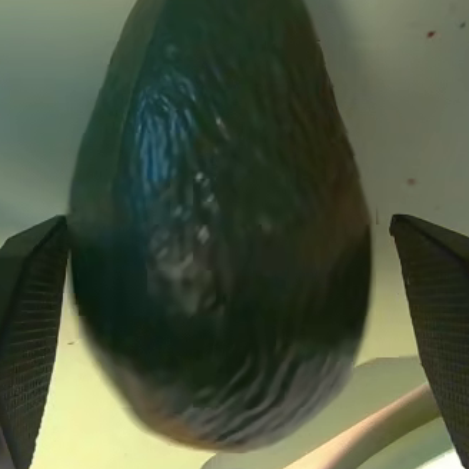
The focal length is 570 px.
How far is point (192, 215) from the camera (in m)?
0.094
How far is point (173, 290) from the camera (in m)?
0.096
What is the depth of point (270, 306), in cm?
9.6
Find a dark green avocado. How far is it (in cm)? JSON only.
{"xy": [219, 233], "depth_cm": 9.4}
